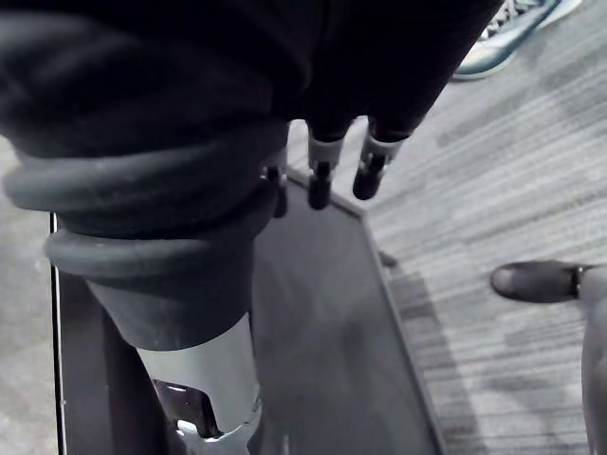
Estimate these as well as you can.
> Find the striped grey floor. Give the pixel, then the depth in m.
(492, 143), 0.575 m
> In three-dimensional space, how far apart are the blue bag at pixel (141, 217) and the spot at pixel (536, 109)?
This photo doesn't show any blue bag.
